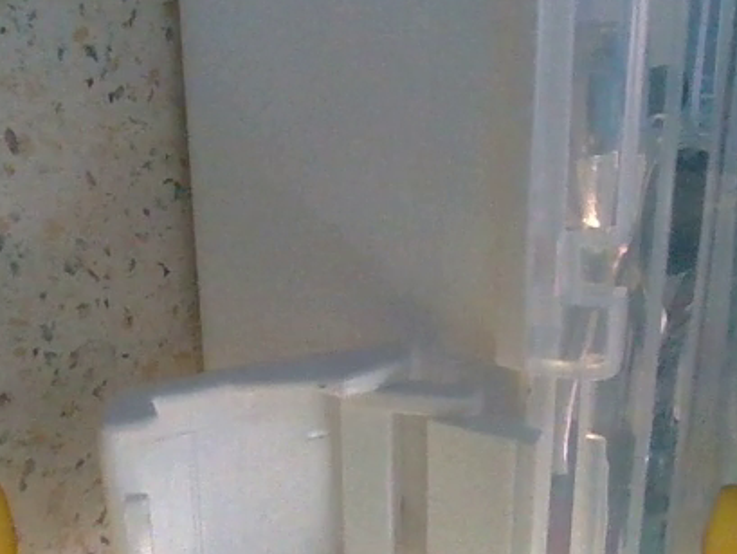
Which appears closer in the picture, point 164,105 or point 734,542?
point 734,542

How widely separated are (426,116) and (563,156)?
2.2cm

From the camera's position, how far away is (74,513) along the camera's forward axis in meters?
0.119

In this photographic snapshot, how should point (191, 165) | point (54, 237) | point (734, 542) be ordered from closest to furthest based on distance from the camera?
point (734, 542), point (54, 237), point (191, 165)

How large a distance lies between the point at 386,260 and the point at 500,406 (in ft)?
0.094

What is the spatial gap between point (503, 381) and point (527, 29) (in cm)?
4.9

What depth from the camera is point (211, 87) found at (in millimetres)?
126

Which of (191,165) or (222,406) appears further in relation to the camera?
(191,165)

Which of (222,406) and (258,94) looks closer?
(222,406)

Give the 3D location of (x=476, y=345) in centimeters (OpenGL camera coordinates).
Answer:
(1.6, -1.0, -10.7)

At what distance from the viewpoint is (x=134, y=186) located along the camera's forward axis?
12.4 centimetres

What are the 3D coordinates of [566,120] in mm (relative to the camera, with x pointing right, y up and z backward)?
(26, 21, -94)

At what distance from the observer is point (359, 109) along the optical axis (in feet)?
0.363

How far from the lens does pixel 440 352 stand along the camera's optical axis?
111mm

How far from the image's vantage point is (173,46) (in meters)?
0.129

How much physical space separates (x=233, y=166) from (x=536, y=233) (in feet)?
0.191

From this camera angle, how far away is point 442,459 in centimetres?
10.1

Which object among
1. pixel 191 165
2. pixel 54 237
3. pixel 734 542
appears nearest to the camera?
pixel 734 542

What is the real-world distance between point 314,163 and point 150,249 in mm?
36

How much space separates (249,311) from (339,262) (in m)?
0.024

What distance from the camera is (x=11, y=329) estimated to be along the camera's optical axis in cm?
10.4

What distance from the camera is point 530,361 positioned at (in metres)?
0.099

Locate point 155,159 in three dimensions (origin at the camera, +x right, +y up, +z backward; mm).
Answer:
(-39, 22, -127)
